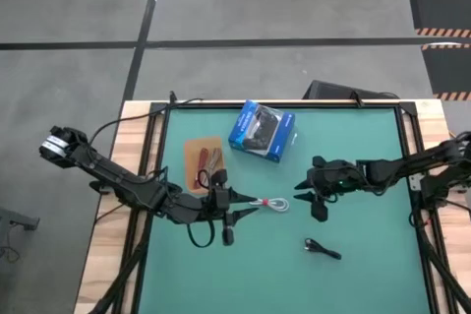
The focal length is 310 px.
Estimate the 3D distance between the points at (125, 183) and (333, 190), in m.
0.52
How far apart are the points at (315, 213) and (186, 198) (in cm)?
33.6
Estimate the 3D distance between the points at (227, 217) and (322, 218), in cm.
25.1
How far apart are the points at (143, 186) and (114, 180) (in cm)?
6.1
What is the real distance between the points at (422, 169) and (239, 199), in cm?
44.7
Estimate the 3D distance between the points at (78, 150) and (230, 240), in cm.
38.8
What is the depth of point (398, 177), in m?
0.78
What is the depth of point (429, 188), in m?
0.90
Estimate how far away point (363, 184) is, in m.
0.78
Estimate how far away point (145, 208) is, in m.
0.72
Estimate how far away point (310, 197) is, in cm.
85.3
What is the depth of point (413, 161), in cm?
74.7
